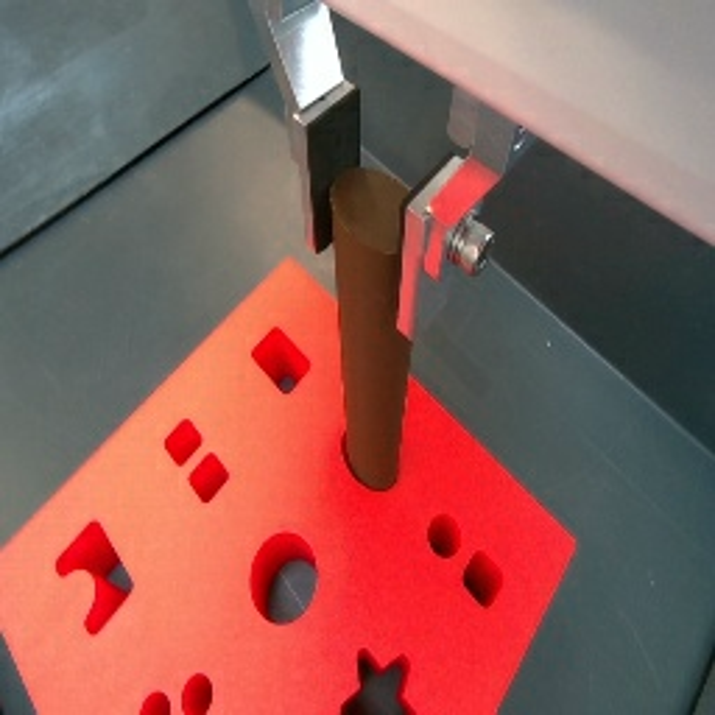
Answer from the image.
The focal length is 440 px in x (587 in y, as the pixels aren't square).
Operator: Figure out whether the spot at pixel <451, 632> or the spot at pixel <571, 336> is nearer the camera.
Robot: The spot at pixel <451, 632>.
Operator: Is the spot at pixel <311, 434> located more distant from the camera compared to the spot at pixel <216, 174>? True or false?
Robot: False.
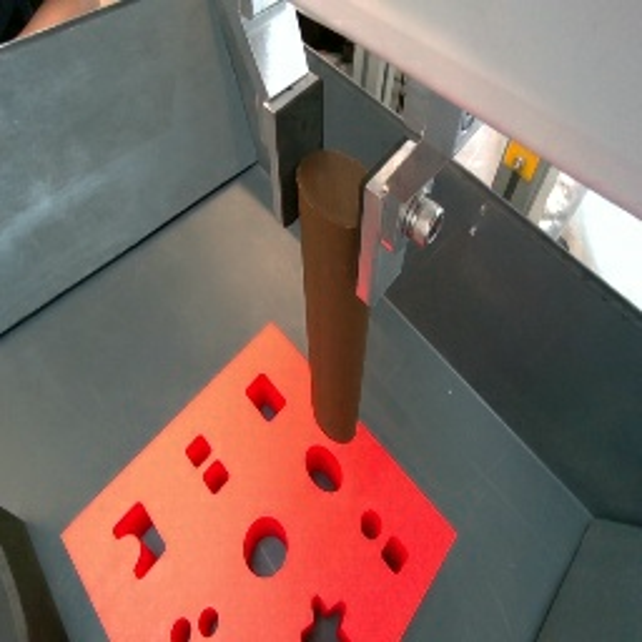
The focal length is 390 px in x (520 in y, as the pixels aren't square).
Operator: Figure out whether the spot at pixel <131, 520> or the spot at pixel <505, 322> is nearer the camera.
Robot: The spot at pixel <131, 520>.
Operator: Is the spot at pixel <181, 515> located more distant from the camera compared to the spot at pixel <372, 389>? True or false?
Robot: False.
